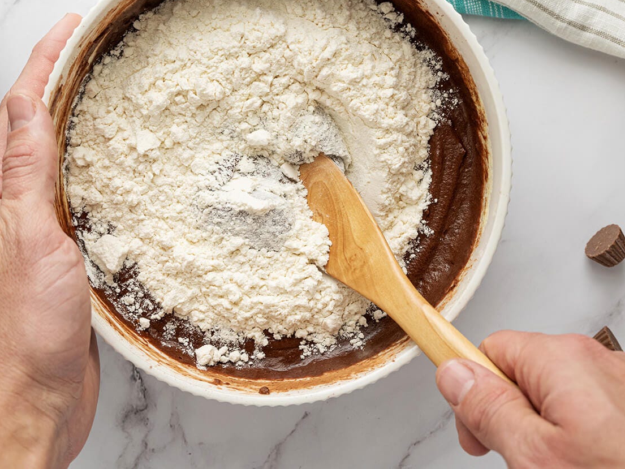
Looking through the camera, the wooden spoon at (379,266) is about 17 inches away.
